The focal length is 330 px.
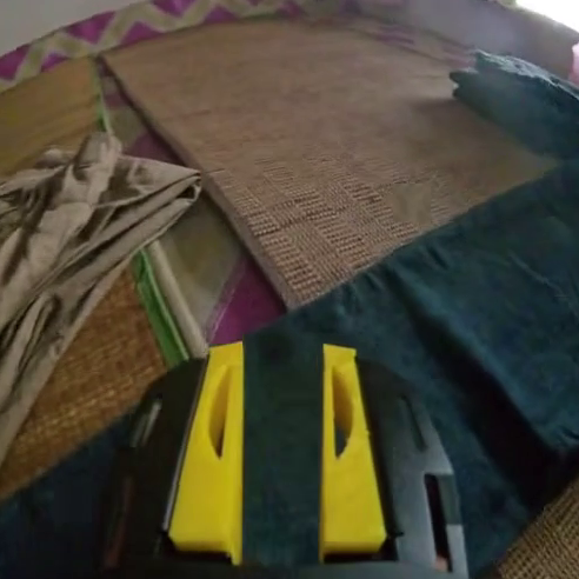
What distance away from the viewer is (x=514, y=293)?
0.988ft

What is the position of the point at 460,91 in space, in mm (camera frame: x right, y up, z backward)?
(386, 470, -643)

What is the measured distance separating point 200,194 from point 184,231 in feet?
0.210

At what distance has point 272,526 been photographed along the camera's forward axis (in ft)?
0.574

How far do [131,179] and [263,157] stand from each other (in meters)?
0.184

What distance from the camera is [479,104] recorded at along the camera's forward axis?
61.1 centimetres

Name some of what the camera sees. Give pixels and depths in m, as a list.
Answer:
- dark blue denim jeans (526, 323): 0.277 m
- rough tan woven straw mat (326, 135): 0.504 m

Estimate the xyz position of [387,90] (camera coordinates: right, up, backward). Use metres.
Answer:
(0.219, 0.461, -0.677)

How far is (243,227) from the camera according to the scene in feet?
1.161

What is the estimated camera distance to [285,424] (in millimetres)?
220

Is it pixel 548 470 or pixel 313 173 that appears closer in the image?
pixel 548 470

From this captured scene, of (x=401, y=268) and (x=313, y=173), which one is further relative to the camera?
(x=313, y=173)

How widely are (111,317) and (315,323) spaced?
18.0 cm

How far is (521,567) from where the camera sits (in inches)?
6.01

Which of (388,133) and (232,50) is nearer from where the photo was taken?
(388,133)

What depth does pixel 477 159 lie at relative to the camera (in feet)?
1.602

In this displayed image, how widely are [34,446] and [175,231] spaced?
0.264m

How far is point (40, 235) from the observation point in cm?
25.1
